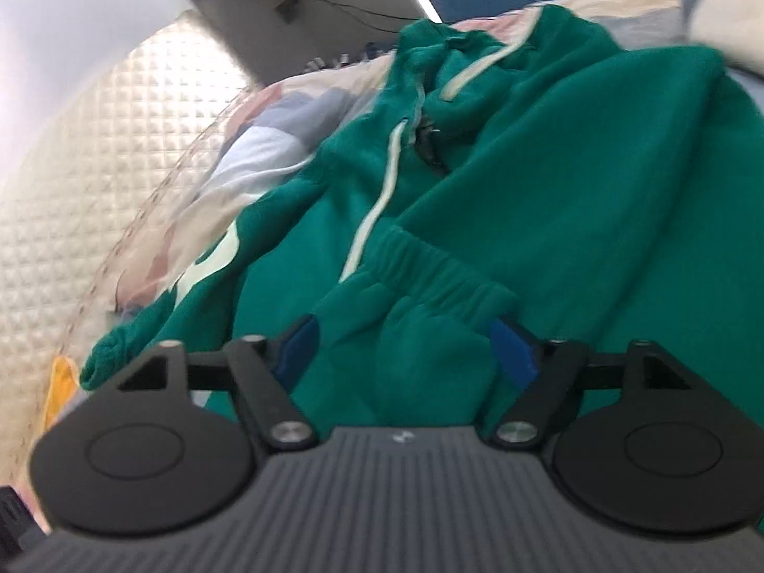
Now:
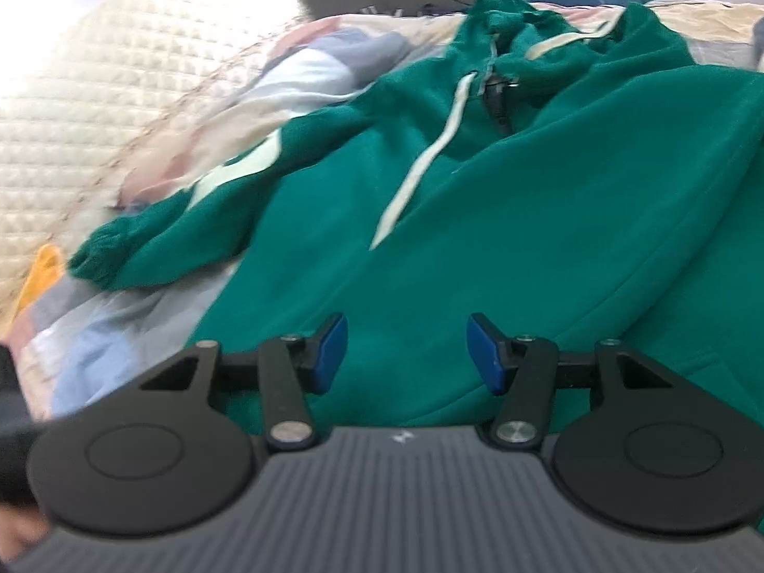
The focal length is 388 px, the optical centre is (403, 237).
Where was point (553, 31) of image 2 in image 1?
[478, 53]
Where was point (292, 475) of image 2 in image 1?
on the gripper
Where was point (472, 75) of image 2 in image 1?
[403, 124]
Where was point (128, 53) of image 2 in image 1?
[93, 161]
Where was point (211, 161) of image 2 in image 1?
[186, 258]
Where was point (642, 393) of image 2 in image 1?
on the gripper
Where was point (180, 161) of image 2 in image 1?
[160, 262]
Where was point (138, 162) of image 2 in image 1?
[126, 263]
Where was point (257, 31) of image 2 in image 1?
[210, 112]
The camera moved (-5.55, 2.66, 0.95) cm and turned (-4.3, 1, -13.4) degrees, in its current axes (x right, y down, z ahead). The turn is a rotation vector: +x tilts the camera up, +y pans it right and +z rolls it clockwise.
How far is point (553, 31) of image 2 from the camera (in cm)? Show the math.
Same point in image 1: (478, 53)
Lens distortion: too large to triangulate
Depth ~ 47.2 cm
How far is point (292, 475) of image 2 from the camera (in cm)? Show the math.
Same point in image 1: it moves with the camera, so can't triangulate
Depth ~ 4.8 cm
